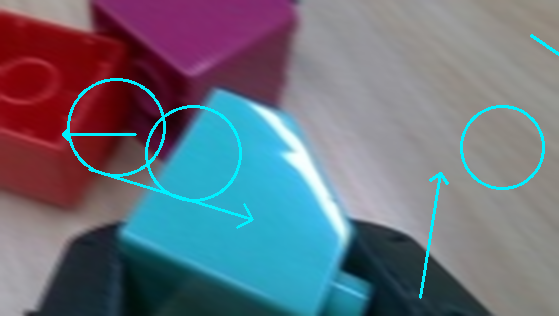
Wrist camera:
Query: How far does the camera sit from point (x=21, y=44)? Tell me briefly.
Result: The camera is 12.9 cm from point (x=21, y=44).
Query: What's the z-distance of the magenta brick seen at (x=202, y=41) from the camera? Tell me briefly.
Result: Roughly 11.9 cm from the viewpoint.
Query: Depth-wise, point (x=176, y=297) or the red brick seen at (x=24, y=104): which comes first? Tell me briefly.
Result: Point (x=176, y=297) is closest.
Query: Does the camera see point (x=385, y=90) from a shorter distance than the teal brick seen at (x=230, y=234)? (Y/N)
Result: N.
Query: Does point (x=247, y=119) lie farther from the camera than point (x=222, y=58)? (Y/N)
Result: N.
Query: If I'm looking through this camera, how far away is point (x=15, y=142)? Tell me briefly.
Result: 11.1 cm from the camera.
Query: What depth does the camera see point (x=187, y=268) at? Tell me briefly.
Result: Maybe 7.2 cm.
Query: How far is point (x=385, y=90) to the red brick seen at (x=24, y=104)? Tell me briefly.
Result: Somewhere around 8.9 cm.
